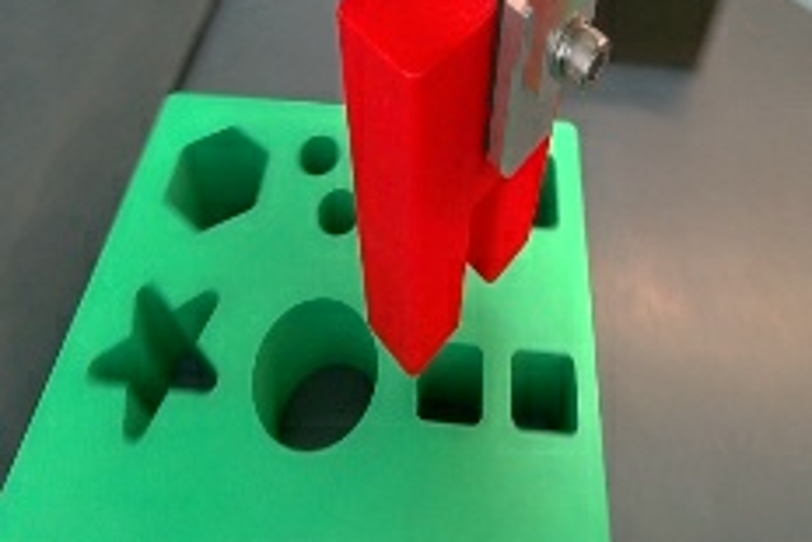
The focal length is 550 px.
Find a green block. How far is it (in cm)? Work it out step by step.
Pixel: (222, 431)
Edges: (54, 372), (593, 372)
Size in the image = 593 - 54 = 539 px
Real size ≈ 23.0 cm
Depth = focal length · real size / size in the image = 550 · 23.0 / 539 = 23.5 cm
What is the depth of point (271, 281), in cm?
25.4
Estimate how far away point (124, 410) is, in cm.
22.5
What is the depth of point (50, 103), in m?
0.38
